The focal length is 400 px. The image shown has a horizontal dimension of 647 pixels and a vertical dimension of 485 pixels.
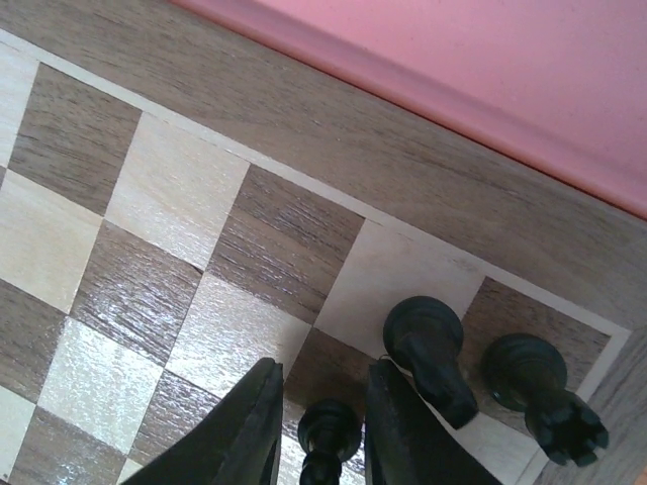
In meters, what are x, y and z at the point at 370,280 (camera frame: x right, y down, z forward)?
(0.011, 0.009, 0.094)

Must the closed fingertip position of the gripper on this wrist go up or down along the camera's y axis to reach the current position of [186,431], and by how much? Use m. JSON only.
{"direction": "down", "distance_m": 0.018}

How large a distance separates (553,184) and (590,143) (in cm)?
2.8

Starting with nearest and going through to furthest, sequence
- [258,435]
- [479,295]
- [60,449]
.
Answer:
1. [258,435]
2. [479,295]
3. [60,449]

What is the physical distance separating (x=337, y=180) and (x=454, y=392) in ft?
0.169

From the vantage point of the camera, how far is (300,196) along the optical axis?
3.72 inches

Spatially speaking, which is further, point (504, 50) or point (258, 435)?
point (504, 50)

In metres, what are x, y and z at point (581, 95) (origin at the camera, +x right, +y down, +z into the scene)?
(0.067, -0.038, 0.101)

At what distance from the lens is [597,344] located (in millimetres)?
89

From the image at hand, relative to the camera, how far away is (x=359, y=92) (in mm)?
90

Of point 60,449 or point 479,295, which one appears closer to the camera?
point 479,295

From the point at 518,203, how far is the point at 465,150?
1.7cm

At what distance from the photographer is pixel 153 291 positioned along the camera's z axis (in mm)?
103

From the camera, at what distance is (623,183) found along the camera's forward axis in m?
0.098

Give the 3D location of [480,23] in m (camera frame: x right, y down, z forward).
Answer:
(0.041, -0.057, 0.103)

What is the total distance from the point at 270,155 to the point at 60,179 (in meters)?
0.057

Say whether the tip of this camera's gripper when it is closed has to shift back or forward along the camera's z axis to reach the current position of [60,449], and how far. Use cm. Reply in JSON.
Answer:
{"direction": "forward", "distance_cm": 1.7}

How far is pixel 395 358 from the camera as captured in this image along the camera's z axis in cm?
8.4

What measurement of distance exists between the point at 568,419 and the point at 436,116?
7.2cm

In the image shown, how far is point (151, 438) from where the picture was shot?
4.26 inches

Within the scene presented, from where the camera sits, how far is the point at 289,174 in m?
0.094

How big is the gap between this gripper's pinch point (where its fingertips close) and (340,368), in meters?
0.005

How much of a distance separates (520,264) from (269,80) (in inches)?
2.82

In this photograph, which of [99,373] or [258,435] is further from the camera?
[99,373]

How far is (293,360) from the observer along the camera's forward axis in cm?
10.0

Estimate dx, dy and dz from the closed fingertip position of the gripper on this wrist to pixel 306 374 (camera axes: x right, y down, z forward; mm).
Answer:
(-5, -1, 4)

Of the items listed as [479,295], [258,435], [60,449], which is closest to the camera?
[258,435]
